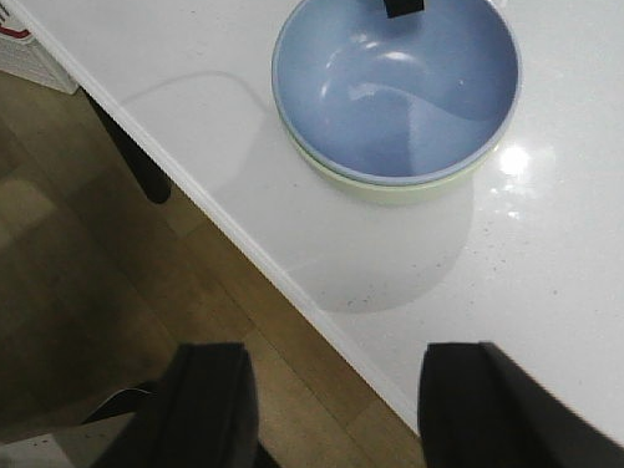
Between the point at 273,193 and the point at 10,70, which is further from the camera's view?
the point at 10,70

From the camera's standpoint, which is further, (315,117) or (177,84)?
(177,84)

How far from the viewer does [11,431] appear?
114.2 centimetres

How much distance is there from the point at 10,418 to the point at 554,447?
1263 millimetres

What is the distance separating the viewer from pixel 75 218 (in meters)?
1.32

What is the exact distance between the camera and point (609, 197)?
0.37 m

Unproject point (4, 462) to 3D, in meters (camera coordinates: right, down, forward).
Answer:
(-0.310, 0.230, 0.632)

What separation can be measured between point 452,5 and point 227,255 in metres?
0.94

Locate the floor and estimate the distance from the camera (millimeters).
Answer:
[54, 215], 1327 millimeters

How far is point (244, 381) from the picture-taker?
10.2 cm

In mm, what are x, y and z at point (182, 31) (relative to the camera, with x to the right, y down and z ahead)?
(-95, -149, 453)

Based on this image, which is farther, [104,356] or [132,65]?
[104,356]

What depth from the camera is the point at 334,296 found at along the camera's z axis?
35.9 centimetres

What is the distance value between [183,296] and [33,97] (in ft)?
2.16

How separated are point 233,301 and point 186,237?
0.587ft

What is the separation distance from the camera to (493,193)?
37.7cm

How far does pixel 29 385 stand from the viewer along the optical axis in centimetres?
117.6

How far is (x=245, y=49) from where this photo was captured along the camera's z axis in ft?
1.45
